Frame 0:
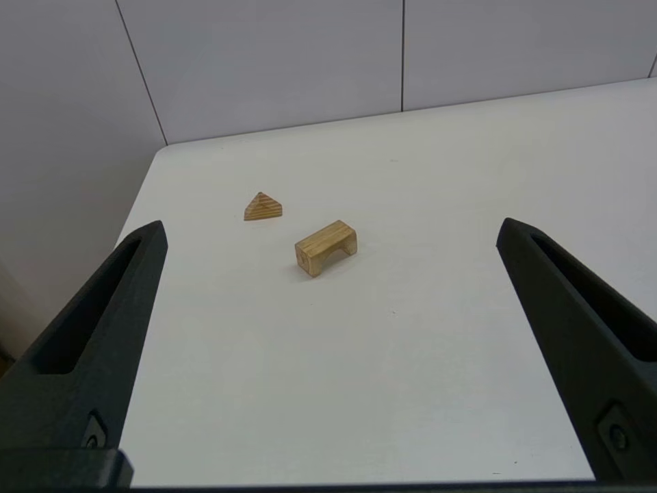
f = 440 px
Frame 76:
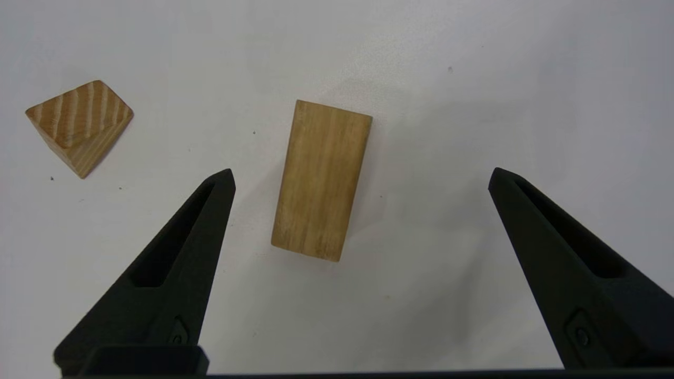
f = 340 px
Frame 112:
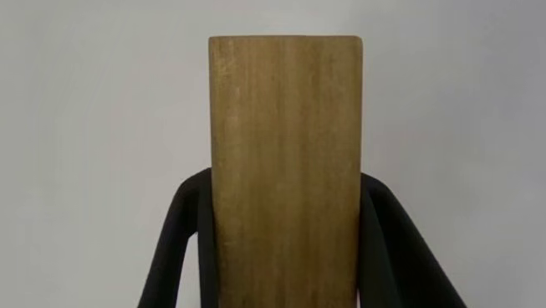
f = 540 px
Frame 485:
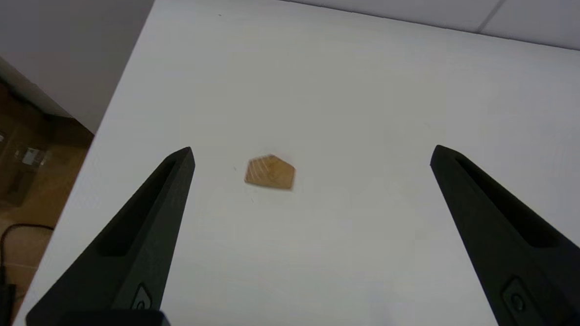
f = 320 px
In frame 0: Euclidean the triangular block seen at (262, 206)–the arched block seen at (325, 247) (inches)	5.3
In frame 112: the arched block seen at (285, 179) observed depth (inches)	4.1
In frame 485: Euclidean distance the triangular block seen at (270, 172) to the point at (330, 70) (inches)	6.1
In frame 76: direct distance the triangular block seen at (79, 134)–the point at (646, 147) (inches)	9.7
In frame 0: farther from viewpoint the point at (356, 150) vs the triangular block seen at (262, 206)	point at (356, 150)
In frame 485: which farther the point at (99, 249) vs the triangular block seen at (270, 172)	triangular block seen at (270, 172)
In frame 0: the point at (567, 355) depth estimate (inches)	3.6
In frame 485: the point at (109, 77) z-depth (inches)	25.7
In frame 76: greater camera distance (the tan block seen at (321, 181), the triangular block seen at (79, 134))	triangular block
